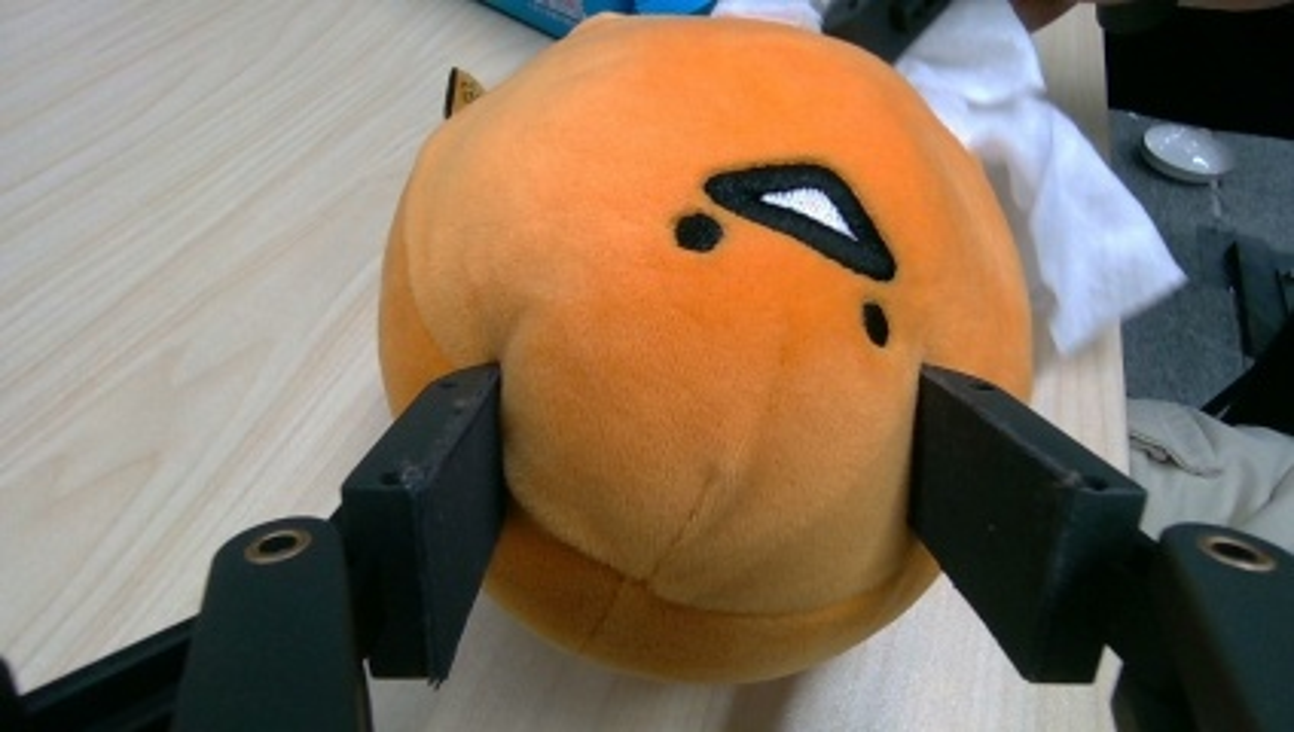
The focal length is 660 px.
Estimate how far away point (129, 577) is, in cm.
14.8
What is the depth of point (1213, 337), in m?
1.05
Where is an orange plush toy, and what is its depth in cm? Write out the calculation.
Pixel: (697, 236)
Edge pixels: (558, 45), (867, 633)
Size in the image = √((867 - 558)² + (633 - 45)²) = 664 px
True size ≈ 9.9 cm
Depth = focal length · true size / size in the image = 660 · 9.9 / 664 = 9.8 cm
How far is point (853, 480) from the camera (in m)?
0.08
